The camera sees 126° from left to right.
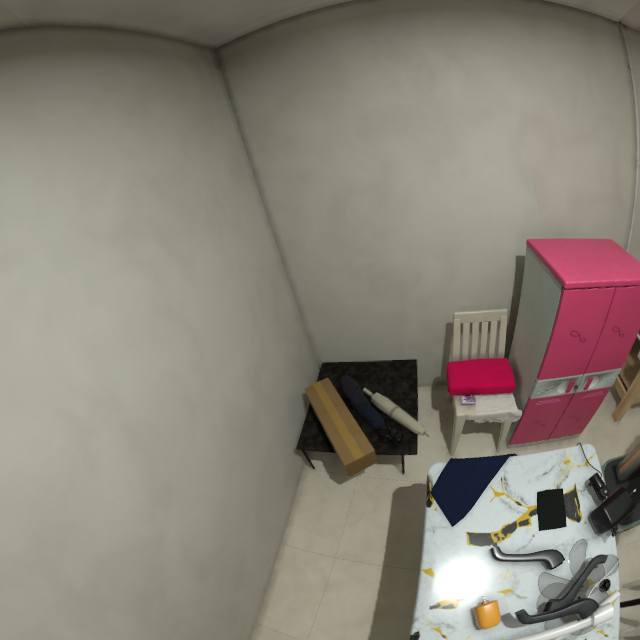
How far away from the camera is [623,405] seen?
1.183 m

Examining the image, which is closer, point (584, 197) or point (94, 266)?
point (94, 266)

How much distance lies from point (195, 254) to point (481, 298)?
1.610 m

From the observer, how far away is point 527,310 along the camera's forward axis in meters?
1.266

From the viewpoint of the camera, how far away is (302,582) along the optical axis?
1.189 meters

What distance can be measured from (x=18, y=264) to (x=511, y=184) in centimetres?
195.4

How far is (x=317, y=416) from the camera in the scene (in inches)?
68.63

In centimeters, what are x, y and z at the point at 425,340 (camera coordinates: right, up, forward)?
(73.1, -14.2, 191.6)

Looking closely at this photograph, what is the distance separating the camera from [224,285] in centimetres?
121.7

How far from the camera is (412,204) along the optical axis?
4.585 ft

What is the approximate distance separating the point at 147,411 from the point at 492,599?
4.157ft

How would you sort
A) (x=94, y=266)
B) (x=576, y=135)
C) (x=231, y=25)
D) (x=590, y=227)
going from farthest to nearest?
1. (x=590, y=227)
2. (x=576, y=135)
3. (x=231, y=25)
4. (x=94, y=266)

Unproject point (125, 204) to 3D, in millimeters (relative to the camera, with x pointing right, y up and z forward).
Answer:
(-603, 358, 709)

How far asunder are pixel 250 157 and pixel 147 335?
1.144 metres

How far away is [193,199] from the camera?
1.019m

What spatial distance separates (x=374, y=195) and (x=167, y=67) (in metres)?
1.199

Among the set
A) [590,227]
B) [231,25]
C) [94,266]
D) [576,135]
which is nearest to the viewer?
[94,266]

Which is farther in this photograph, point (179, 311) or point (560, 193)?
point (560, 193)

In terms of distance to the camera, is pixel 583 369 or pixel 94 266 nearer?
pixel 94 266

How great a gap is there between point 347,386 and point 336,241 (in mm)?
907

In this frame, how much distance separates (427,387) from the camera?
2.174 metres

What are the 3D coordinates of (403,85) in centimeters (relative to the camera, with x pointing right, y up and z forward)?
(39.8, 111.8, 102.6)

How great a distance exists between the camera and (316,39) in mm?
946
